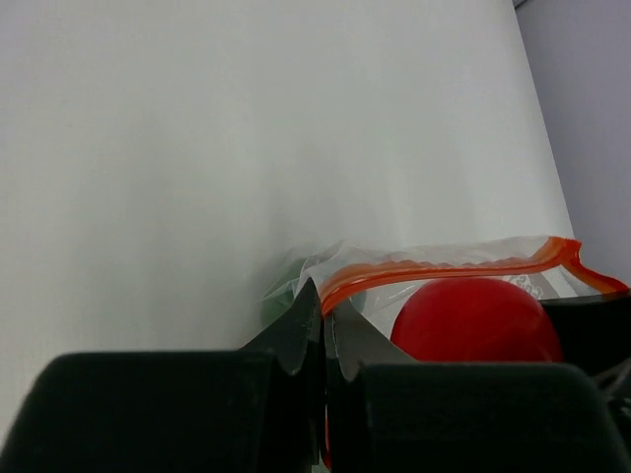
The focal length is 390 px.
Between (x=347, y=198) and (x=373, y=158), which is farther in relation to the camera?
(x=373, y=158)

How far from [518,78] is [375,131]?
1.149 feet

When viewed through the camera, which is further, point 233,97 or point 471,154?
point 471,154

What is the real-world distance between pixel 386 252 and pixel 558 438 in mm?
346

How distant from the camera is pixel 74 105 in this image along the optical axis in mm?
271

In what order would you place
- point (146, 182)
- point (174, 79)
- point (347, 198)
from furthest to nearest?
point (347, 198), point (174, 79), point (146, 182)

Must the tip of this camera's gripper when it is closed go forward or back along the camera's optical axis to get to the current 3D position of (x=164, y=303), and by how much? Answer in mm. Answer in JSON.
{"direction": "forward", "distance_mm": 121}

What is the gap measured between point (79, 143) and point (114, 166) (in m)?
0.027

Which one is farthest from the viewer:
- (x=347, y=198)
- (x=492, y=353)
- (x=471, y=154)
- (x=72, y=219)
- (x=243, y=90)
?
(x=471, y=154)

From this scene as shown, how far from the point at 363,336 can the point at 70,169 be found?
0.259 metres

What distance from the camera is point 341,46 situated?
423mm

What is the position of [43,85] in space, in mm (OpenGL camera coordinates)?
(-192, 106, -265)

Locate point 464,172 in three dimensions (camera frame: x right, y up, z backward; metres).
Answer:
(0.180, 0.080, -0.479)

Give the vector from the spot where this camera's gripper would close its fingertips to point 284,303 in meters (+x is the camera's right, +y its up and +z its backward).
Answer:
(-0.031, -0.035, -0.167)

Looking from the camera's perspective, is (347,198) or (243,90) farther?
(347,198)

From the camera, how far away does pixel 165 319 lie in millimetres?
268

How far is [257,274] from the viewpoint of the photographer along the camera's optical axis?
0.310 meters

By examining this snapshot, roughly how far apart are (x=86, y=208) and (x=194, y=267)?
83mm

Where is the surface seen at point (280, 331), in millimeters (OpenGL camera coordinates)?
(-10, -22, -92)

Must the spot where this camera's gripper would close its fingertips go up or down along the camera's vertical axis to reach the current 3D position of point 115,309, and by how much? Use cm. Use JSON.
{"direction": "down", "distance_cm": 2.9}

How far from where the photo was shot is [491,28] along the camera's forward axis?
0.606 metres

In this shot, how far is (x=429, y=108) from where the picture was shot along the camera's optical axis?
47.4cm

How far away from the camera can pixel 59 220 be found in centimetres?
25.0

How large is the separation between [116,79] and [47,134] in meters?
0.067

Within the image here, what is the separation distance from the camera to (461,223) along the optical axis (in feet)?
1.486

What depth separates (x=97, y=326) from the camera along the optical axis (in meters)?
0.247

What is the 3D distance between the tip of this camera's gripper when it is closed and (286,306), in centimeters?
17.4
